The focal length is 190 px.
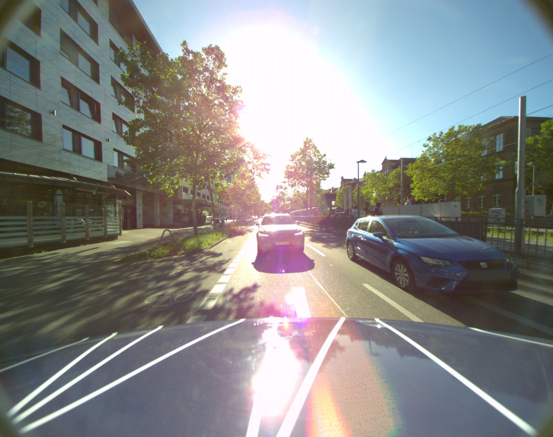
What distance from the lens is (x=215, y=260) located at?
7.65m

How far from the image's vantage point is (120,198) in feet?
57.1

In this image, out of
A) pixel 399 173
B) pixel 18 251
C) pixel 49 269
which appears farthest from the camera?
pixel 399 173

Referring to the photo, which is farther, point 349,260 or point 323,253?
point 323,253

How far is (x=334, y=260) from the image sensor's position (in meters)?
7.17

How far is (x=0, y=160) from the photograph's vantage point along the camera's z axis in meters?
10.2

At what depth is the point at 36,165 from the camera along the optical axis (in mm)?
10829

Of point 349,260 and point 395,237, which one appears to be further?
point 349,260

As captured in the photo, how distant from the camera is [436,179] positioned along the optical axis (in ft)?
118

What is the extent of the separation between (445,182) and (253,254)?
3500 centimetres

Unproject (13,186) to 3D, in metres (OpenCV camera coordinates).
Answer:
(-13.48, -1.74, 9.91)

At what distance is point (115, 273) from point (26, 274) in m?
2.42

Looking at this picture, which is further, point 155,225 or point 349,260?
point 155,225

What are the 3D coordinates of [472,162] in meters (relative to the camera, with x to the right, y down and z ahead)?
(26.92, -8.02, 26.79)

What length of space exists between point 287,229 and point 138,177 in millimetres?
19087

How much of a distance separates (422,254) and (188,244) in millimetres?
8982

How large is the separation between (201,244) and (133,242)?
5155mm

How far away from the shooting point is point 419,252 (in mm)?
3910

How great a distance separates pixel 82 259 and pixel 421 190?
40.6 metres

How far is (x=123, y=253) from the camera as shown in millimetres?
8577

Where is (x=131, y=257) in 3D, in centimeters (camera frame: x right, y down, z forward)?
(-549, 137, 729)

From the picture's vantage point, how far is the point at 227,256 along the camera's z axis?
27.3 ft

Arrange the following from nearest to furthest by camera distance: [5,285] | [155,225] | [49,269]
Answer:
[5,285] → [49,269] → [155,225]
